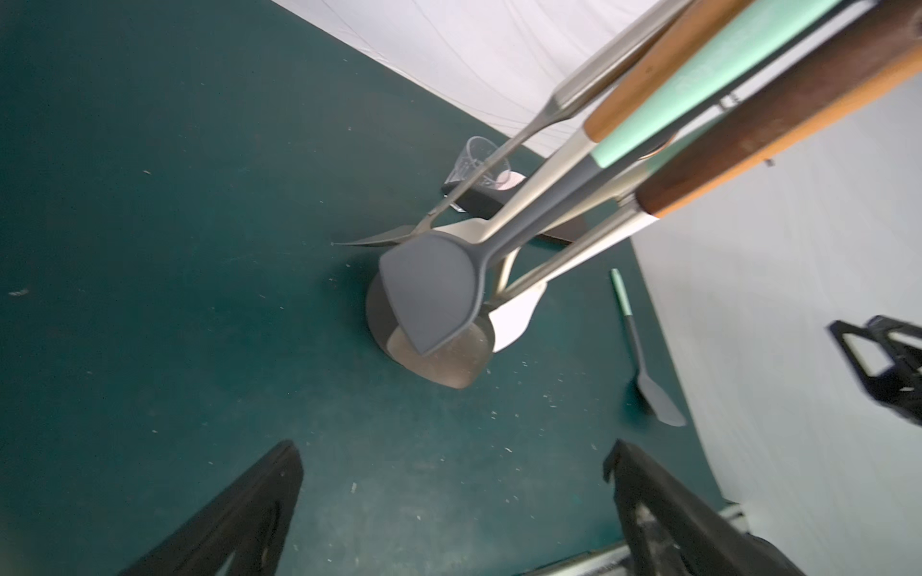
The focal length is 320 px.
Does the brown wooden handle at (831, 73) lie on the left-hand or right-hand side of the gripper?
Right.
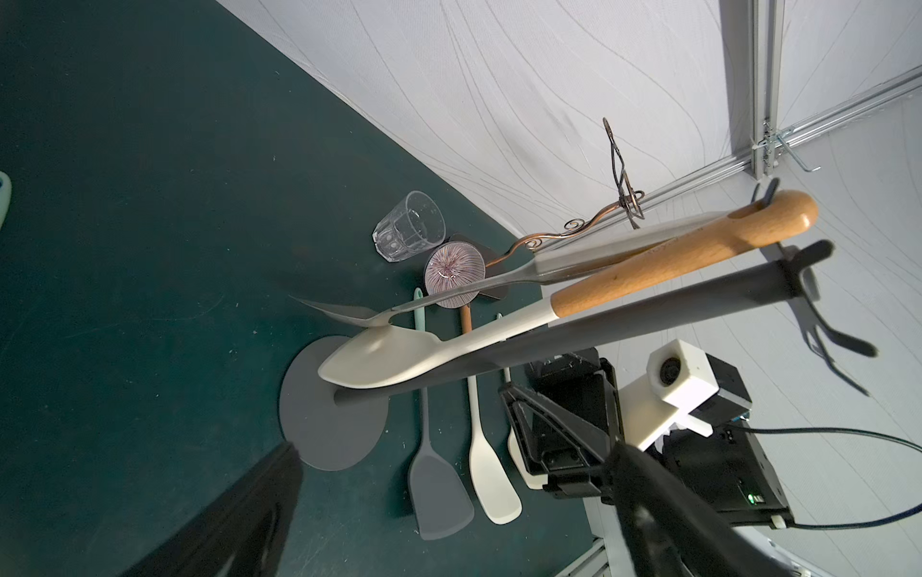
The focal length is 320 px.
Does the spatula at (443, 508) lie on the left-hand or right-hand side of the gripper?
Left.
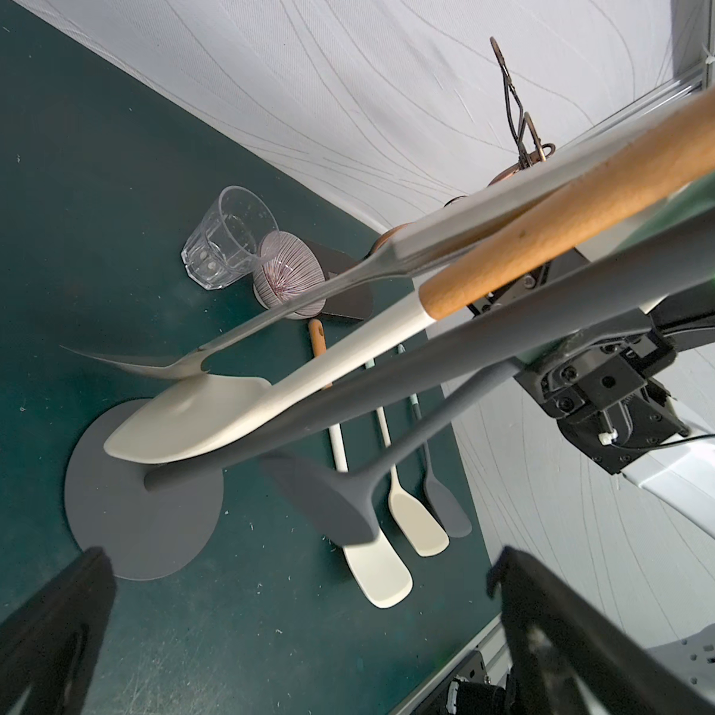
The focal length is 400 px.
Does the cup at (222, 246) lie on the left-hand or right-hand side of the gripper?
Left.
